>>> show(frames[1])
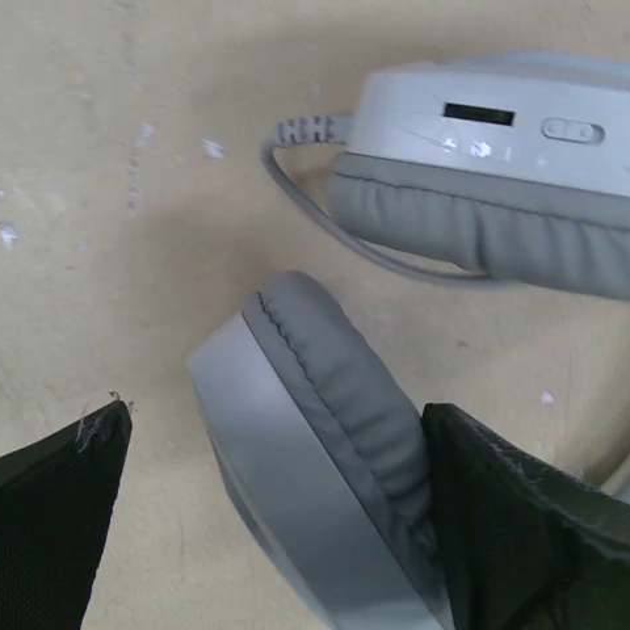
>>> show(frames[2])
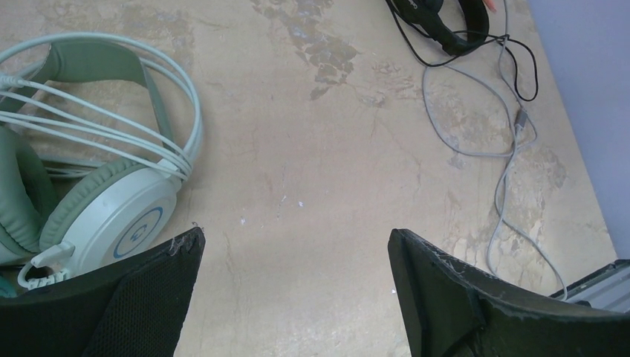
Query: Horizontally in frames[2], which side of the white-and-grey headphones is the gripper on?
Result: right
